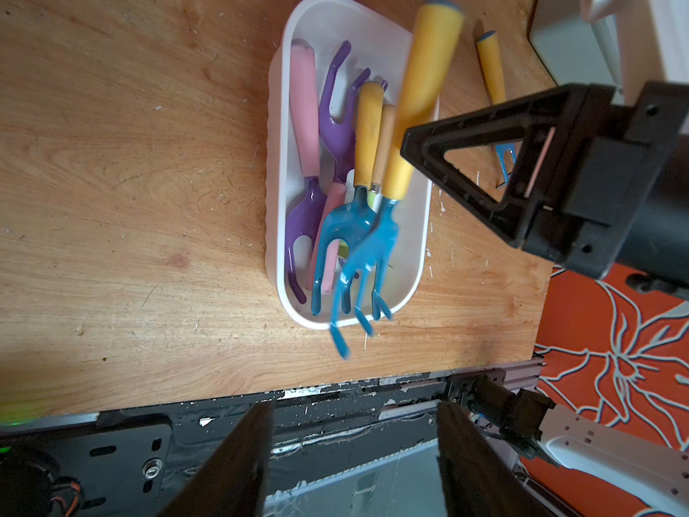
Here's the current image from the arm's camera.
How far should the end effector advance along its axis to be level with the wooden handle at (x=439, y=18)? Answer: 14.1 centimetres
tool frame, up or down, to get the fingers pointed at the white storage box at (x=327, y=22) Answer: up
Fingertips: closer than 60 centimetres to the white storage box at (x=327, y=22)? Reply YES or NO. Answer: YES
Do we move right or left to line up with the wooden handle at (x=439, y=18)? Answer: right
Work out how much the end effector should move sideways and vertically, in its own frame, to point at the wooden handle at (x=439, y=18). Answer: right by 5.1 centimetres, up by 12.4 centimetres
